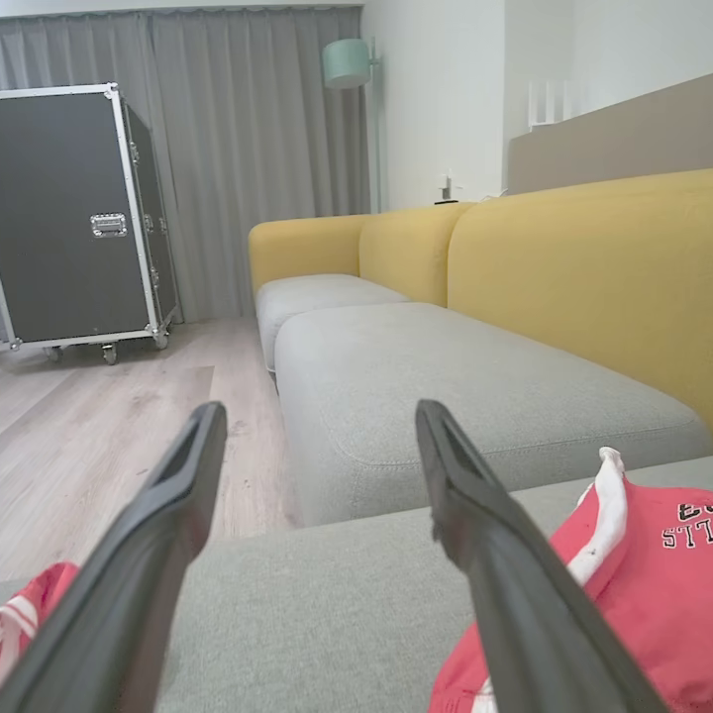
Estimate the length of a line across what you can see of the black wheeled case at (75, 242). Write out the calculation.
Physical size ≈ 115.5 cm
Opposite edges: (48, 88), (93, 344)
Size in pixels = sqrt((93 - 48)^2 + (344 - 88)^2) = 260 px
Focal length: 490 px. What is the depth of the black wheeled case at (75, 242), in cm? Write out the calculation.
Distance from the camera = focal length * physical size / size in pixels = 490 * 115.5 / 260 = 217.7 cm
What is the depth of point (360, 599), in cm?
32.4
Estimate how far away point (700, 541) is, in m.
0.29
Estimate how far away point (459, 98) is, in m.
2.00
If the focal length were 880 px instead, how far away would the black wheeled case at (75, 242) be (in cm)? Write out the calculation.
Distance from the camera = focal length * physical size / size in pixels = 880 * 115.5 / 260 = 390.9 cm
